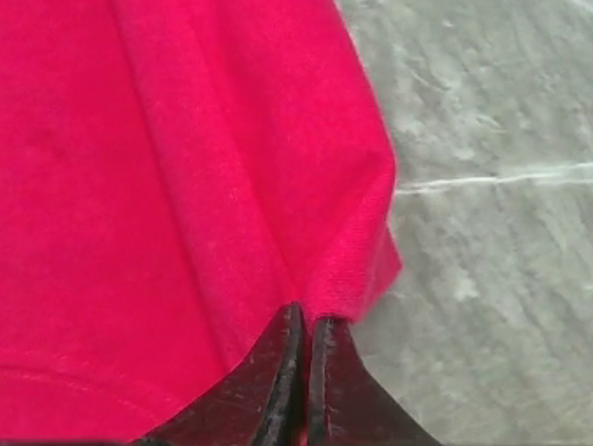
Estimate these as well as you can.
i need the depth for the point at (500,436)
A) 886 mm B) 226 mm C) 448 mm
B
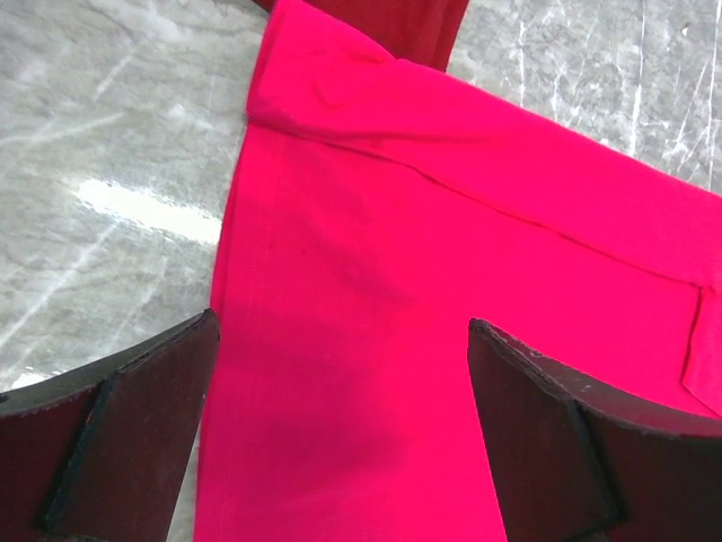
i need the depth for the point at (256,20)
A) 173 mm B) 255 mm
B
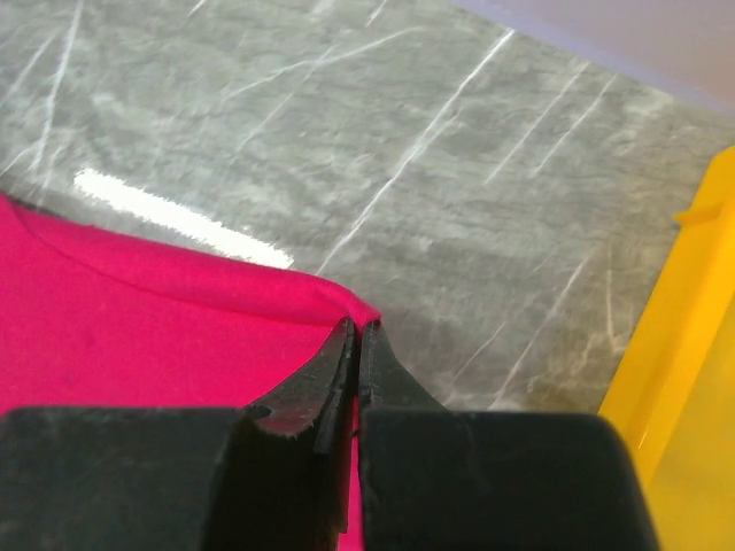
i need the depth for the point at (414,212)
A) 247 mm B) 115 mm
A
